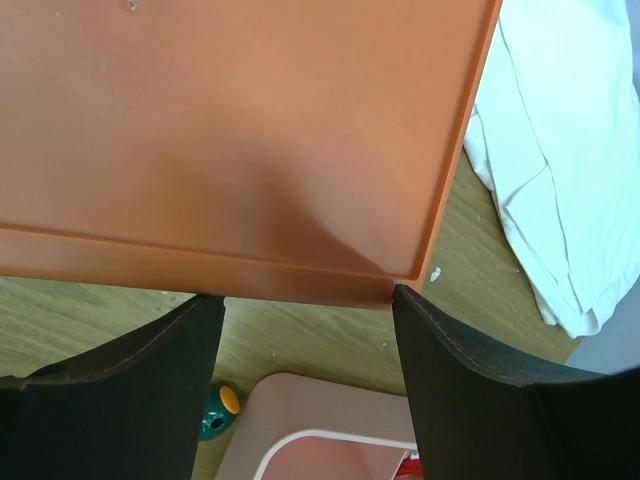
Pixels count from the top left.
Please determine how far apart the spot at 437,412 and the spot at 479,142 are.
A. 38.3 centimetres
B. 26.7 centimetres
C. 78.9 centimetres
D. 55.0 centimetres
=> B.
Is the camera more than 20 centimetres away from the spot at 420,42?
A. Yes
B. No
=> B.
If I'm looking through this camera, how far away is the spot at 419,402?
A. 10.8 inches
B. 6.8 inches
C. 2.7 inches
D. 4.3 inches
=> D.
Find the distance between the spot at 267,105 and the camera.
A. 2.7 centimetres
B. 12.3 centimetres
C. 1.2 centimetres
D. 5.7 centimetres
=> B.
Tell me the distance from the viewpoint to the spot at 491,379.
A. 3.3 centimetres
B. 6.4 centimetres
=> B.
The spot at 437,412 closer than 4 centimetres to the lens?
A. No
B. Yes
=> A.
